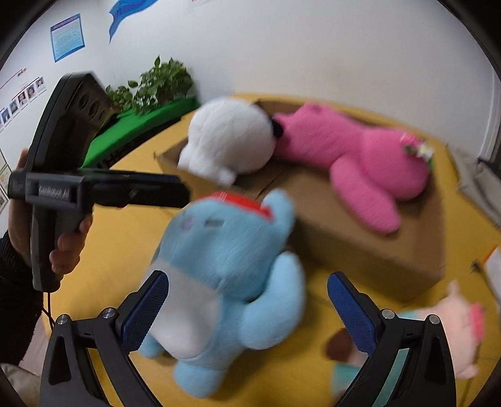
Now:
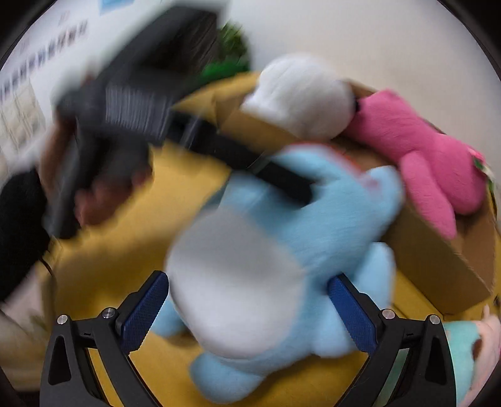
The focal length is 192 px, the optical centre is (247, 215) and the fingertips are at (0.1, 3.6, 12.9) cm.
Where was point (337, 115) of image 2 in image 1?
[257, 148]
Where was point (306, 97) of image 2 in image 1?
[224, 142]
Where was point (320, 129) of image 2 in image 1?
[245, 165]
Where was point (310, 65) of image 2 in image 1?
[226, 109]
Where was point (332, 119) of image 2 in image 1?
[254, 153]
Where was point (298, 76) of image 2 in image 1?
[215, 124]
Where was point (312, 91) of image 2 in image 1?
[228, 135]
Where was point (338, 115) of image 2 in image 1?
[260, 148]
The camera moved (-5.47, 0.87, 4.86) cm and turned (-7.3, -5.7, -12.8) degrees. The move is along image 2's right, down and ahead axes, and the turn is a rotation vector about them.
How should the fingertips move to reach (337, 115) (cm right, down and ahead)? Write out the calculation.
In image 1: (257, 148)
Lens distortion: too large to triangulate
Depth ≈ 21.6 cm
Right of the camera ≈ 12.2 cm
Down from the camera ≈ -13.7 cm
Offset = (right, down, depth) - fingertips = (12.2, -13.7, 21.6) - (0.1, 3.6, 12.9) = (12.1, -17.3, 8.7) cm
Is that point where the fingertips would close? no
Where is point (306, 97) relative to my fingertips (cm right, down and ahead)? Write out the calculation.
In image 1: (224, 142)
Lens distortion: too large to triangulate
Depth ≈ 20.4 cm
Right of the camera ≈ 7.4 cm
Down from the camera ≈ -15.0 cm
Offset = (right, down, depth) - fingertips = (7.4, -15.0, 20.4) - (0.1, 3.6, 12.9) = (7.3, -18.6, 7.5) cm
Is that point where the fingertips would close? no
